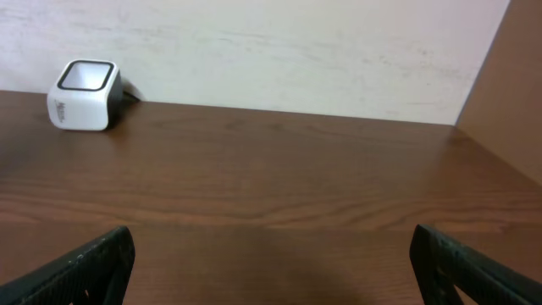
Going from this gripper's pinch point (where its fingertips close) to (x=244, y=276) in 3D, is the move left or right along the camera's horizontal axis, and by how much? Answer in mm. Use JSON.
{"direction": "left", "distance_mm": 23}

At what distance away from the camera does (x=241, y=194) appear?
1.173 ft

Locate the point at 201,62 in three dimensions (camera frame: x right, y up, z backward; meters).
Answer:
(-0.133, 0.175, -0.540)

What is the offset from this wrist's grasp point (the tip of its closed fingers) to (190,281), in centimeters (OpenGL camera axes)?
(-7.0, -8.4, -15.4)

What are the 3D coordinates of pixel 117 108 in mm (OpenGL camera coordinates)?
(-278, 78, -502)

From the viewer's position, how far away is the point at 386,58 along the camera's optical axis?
0.558 m

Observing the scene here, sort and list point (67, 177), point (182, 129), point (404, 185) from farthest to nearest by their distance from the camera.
point (182, 129) → point (404, 185) → point (67, 177)

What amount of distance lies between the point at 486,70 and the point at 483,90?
1.56 inches

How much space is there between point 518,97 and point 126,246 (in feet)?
2.184

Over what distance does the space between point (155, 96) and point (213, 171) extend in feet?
0.907

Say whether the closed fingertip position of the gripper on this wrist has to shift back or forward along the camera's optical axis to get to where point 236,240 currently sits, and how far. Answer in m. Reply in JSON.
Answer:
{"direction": "forward", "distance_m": 0.199}

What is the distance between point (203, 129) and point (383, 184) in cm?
31.4

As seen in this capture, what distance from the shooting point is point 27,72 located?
0.529 metres

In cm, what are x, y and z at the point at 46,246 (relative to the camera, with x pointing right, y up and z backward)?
(-21.7, -9.3, -26.5)

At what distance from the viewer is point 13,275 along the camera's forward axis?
0.783ft

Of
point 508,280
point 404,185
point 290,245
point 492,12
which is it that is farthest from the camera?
point 492,12

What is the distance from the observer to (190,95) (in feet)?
1.879

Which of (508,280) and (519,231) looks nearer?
(508,280)

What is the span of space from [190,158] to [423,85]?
51.3cm

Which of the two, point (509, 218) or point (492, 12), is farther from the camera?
point (492, 12)

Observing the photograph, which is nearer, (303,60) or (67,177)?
(67,177)

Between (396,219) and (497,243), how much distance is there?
4.74 inches

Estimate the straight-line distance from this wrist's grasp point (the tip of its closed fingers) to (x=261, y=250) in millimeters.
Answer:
203

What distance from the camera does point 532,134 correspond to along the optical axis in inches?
18.74

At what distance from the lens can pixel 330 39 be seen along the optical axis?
1.746 ft

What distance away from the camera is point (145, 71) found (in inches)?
21.33

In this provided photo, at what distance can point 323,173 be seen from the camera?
41.8 cm
